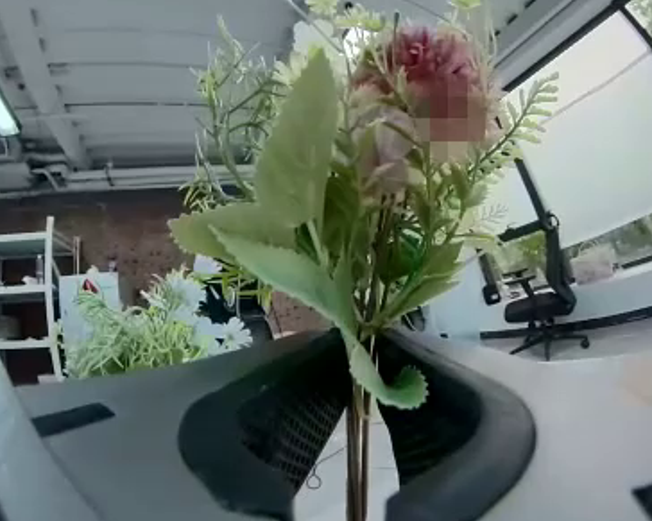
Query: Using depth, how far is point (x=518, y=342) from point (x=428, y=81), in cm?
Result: 295.4 cm.
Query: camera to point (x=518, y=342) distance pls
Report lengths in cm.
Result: 225.1 cm.
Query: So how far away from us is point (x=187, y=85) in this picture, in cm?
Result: 190.8 cm.
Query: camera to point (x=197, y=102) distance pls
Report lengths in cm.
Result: 214.5 cm.
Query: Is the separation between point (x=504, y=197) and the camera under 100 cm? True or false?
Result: False.
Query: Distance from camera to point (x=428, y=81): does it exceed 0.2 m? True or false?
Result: False.
